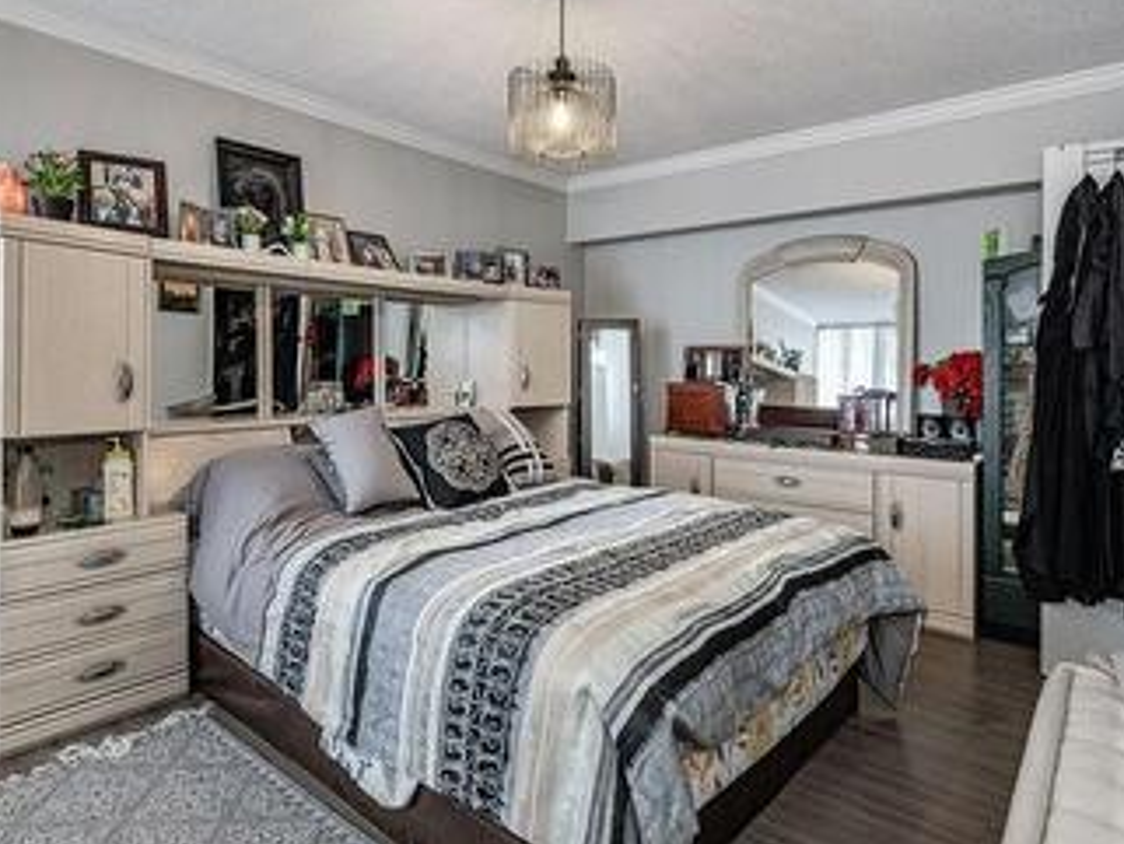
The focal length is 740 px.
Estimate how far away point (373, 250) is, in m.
3.86
